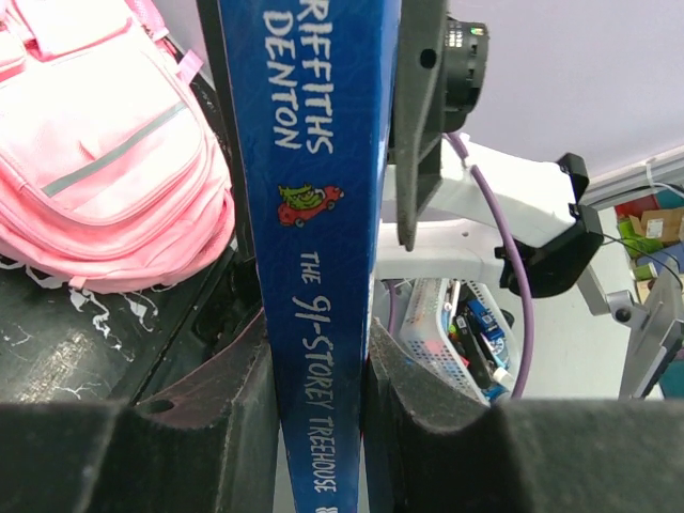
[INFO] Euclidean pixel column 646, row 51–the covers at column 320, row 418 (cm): 63.2
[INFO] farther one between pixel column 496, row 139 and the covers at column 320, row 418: pixel column 496, row 139
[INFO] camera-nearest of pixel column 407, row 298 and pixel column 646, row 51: pixel column 646, row 51
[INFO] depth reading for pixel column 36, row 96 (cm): 38.7
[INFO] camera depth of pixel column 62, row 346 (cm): 41.3
